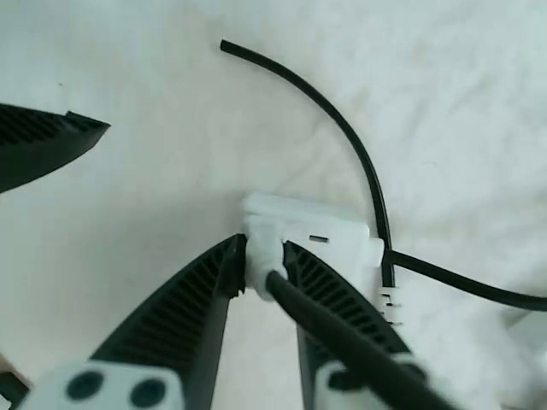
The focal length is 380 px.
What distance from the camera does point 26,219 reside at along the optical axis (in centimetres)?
15.3

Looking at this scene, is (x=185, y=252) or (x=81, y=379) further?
(x=185, y=252)

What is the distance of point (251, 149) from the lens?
148 millimetres

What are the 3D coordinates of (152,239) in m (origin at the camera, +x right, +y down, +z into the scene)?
(-0.052, 0.014, 0.153)

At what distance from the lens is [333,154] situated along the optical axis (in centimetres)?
14.7

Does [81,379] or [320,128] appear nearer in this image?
[81,379]

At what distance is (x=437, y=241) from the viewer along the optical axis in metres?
0.15

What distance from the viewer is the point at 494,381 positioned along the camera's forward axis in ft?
0.52

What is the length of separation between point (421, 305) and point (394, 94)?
8.3 centimetres

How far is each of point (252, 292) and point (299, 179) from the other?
4.9 centimetres

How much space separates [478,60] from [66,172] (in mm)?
161

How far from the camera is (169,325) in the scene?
0.300ft

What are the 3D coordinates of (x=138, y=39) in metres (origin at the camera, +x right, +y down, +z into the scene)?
(-0.053, -0.062, 0.144)

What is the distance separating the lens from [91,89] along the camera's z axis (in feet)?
0.48

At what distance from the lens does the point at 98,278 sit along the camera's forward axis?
155mm

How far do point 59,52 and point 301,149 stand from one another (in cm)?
9.8

